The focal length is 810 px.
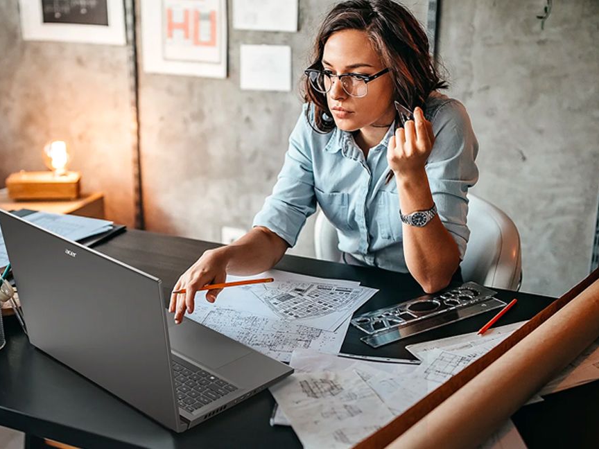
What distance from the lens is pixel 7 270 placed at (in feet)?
5.02

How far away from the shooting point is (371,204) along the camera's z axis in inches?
75.0

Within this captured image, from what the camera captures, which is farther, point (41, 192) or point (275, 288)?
point (41, 192)

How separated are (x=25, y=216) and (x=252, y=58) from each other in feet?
4.18

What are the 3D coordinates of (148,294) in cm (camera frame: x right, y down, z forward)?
(-20, 9, 106)

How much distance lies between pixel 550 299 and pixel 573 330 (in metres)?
0.25

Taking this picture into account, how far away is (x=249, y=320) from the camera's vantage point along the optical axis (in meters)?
1.48

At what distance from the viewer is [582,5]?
2595mm

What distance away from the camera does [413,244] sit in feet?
5.35

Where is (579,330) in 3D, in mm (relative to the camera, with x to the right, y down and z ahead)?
(453, 172, 1337)

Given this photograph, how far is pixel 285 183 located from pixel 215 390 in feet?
2.62

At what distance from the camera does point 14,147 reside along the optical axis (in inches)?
137

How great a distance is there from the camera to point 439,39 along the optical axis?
2.77 meters

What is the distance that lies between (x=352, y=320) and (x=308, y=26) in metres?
1.66

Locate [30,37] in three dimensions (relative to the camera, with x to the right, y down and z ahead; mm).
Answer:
(-1106, -768, 3294)

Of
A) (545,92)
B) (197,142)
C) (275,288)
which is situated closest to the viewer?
(275,288)

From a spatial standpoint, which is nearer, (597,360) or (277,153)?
(597,360)

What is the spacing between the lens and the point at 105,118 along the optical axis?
3.29 meters

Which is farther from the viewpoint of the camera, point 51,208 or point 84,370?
point 51,208

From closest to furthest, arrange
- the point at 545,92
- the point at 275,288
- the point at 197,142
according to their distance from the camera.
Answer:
1. the point at 275,288
2. the point at 545,92
3. the point at 197,142

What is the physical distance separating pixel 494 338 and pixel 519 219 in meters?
1.51

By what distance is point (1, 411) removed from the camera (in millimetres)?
1202

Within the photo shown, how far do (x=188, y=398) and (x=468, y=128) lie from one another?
3.07ft
